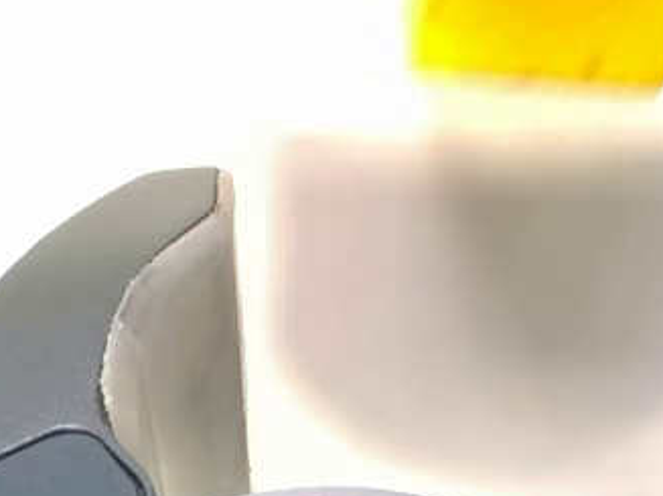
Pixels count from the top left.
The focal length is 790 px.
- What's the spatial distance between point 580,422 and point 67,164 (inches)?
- Approximately 5.7 inches.
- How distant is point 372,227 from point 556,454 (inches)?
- Around 3.2 inches, point to point.
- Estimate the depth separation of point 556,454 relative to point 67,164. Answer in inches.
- By about 1.3 inches.
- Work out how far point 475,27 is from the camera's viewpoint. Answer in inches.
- It's roughly 5.1 inches from the lens.
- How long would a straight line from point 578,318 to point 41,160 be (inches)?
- roughly 5.3 inches
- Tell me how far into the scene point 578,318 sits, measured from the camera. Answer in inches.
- 7.8 inches.
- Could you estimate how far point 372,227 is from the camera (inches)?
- It's 7.4 inches away.
